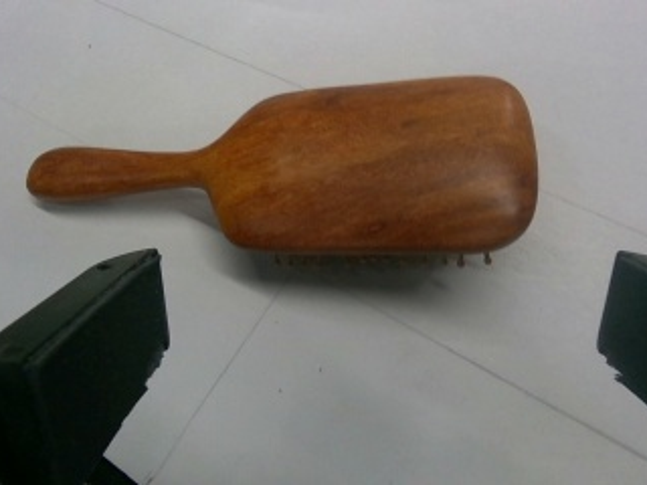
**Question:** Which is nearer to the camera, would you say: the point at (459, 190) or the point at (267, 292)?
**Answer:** the point at (459, 190)

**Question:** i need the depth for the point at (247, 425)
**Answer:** about 18 cm

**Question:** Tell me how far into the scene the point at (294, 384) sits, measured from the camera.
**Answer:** about 18 cm

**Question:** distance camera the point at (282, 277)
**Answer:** about 21 cm

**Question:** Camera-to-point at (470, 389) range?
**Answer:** about 18 cm

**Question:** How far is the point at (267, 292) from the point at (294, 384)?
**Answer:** about 4 cm

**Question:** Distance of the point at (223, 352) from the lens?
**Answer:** about 19 cm

